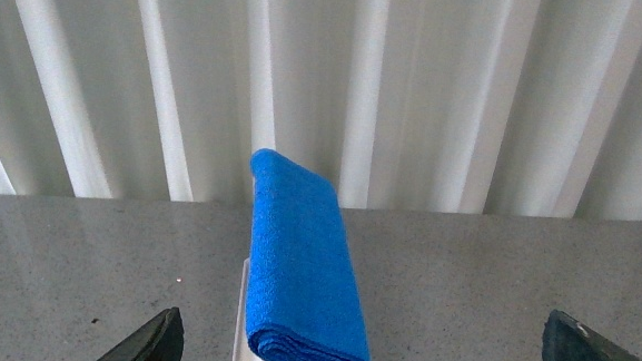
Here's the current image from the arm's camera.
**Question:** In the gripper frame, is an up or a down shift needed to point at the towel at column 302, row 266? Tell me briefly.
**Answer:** Shift down.

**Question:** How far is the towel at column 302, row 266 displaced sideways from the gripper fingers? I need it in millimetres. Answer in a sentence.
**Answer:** Laterally, the towel at column 302, row 266 lies away from the gripper tips by 21 millimetres left.

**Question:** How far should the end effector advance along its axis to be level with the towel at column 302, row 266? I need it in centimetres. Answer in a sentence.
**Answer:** Depth-wise, along the approach, the towel at column 302, row 266 lies in front of the fingers by 22.1 centimetres.

